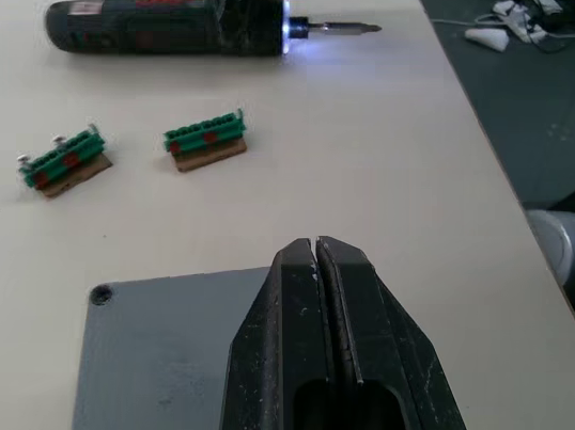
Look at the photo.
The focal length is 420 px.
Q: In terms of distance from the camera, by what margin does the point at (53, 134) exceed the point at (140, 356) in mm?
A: 127 mm
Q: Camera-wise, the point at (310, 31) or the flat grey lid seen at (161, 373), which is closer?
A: the flat grey lid seen at (161, 373)
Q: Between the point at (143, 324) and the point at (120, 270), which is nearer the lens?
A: the point at (143, 324)
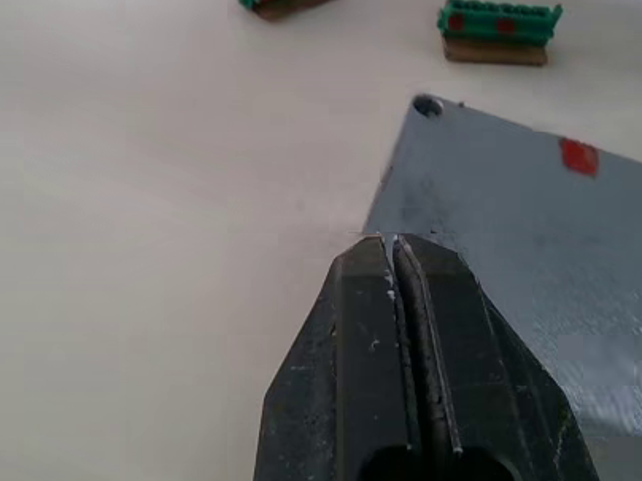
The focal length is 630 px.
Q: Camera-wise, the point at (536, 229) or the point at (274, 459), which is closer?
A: the point at (274, 459)
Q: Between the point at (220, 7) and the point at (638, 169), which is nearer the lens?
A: the point at (638, 169)
